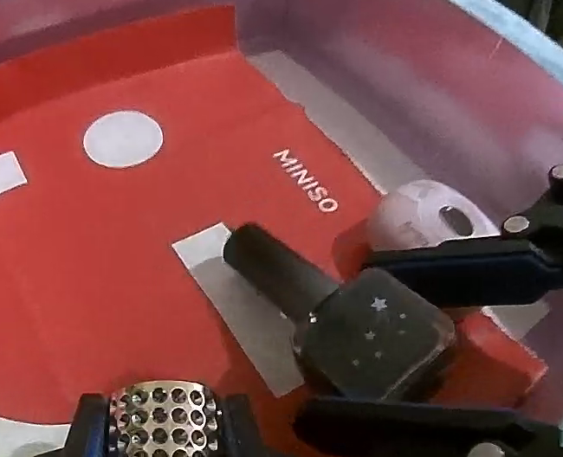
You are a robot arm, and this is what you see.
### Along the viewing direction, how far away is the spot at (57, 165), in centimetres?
19.5 centimetres

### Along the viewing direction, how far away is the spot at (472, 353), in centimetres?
17.2 centimetres

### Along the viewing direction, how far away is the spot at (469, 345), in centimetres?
17.4 centimetres

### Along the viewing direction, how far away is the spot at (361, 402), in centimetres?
11.2 centimetres

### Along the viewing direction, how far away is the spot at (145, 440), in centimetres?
9.6 centimetres

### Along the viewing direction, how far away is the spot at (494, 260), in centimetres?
13.2 centimetres

